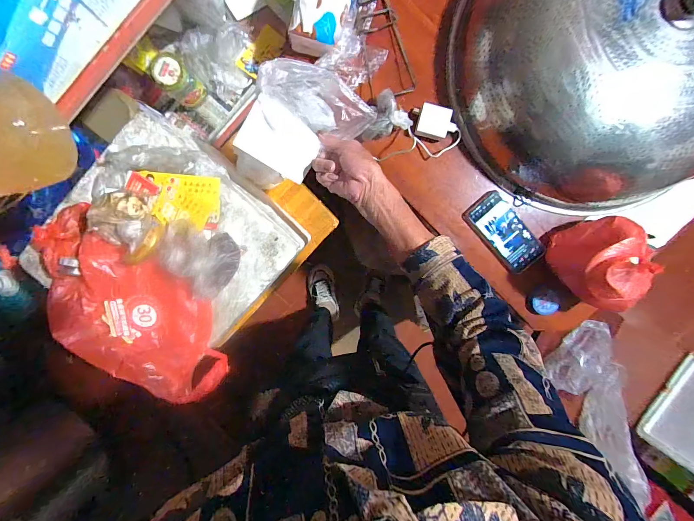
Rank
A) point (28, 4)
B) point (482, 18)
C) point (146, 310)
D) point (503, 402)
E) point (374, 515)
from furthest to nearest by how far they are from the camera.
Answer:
point (482, 18), point (146, 310), point (28, 4), point (503, 402), point (374, 515)

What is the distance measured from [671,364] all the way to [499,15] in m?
1.982

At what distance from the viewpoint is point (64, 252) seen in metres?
0.431

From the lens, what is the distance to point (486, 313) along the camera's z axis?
370mm

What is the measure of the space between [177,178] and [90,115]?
288 mm

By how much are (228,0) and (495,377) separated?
0.817 meters

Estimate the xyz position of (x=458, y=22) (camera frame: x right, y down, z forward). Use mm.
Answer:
(206, -440, 600)

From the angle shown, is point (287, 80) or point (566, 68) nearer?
point (287, 80)

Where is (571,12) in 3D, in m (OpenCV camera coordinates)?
(0.327, -0.361, 0.472)

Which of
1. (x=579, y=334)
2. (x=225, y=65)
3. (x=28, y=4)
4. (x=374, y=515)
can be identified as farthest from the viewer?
(x=579, y=334)

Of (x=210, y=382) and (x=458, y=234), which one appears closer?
(x=210, y=382)

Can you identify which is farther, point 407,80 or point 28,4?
point 407,80

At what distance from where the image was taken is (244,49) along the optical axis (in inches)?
26.61

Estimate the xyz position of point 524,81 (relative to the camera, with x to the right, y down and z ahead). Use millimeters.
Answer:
(287, -288, 522)

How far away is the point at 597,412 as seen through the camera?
4.614 feet

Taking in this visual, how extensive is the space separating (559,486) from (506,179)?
0.554 m

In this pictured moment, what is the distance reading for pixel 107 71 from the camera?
0.374 m

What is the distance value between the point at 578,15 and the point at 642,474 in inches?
68.44

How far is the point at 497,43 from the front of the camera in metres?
0.544

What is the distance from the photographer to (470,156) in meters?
0.637

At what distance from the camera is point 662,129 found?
1.704ft

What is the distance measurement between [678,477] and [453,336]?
1.760 m

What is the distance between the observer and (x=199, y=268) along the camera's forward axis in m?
0.422
